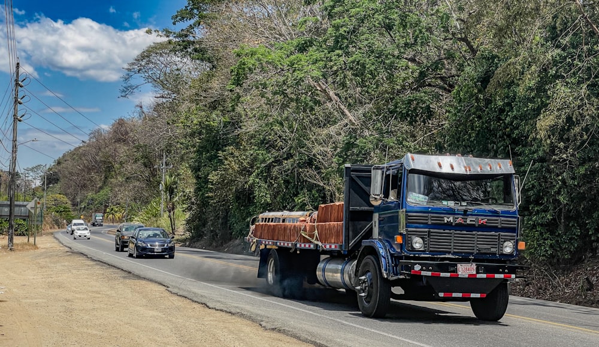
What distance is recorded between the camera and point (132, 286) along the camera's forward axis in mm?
18297

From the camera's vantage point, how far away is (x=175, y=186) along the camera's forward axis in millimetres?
62062

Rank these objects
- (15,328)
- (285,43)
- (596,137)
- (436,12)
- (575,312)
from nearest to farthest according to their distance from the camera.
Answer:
1. (15,328)
2. (575,312)
3. (596,137)
4. (436,12)
5. (285,43)

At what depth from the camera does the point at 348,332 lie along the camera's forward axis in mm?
10352

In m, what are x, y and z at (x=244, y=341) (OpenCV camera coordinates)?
(-0.78, 2.41, 9.62)

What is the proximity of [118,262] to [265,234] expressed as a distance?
12578 millimetres

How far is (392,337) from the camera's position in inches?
392

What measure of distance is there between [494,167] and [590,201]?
8.33 metres

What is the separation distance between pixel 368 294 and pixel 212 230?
39537 mm

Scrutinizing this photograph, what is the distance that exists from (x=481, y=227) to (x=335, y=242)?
126 inches

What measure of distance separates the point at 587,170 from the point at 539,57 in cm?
337

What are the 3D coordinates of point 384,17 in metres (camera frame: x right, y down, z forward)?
(3.09, -5.71, 24.56)

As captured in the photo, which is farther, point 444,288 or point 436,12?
point 436,12

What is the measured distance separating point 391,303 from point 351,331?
5.22 metres

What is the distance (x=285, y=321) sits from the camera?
11617mm

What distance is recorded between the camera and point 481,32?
68.9 feet

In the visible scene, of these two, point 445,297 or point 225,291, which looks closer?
point 445,297

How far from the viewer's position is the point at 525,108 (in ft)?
62.6

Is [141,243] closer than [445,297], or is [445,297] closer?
[445,297]

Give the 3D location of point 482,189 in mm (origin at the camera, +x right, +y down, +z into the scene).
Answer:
(3238, 281, 11914)

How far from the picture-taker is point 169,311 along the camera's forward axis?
13156 mm

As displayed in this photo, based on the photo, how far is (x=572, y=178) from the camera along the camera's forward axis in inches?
724

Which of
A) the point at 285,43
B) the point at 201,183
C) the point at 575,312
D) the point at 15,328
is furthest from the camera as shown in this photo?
the point at 201,183
